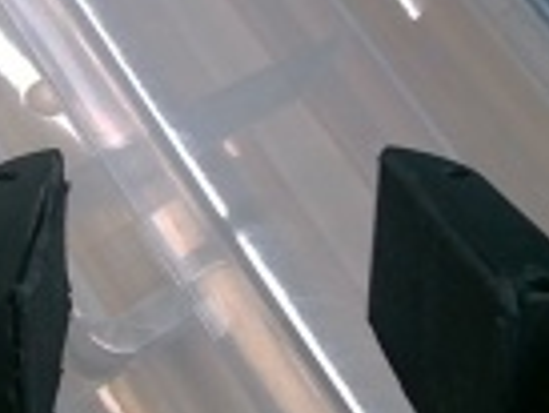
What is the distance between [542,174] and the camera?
0.349 metres

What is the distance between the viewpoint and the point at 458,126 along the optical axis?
1.130 ft

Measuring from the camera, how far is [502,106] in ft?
1.164

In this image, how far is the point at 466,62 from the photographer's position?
0.357 meters

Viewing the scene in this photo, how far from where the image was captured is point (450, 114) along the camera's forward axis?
0.345m

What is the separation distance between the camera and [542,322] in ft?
0.244

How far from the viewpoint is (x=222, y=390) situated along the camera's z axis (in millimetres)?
275

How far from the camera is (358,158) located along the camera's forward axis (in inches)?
12.74
